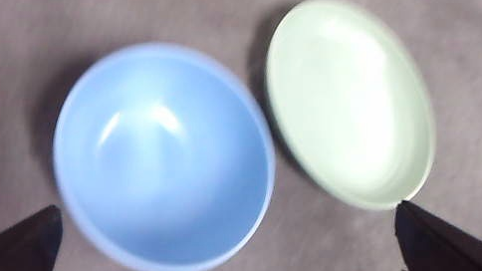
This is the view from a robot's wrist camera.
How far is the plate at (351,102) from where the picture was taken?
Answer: 43.0 centimeters
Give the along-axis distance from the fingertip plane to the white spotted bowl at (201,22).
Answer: I don't see any white spotted bowl in this image.
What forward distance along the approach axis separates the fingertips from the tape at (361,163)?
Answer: This photo doesn't show any tape.
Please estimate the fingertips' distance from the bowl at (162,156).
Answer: 19.6 centimeters
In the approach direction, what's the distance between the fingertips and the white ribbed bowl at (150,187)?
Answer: I can't find the white ribbed bowl in this picture.
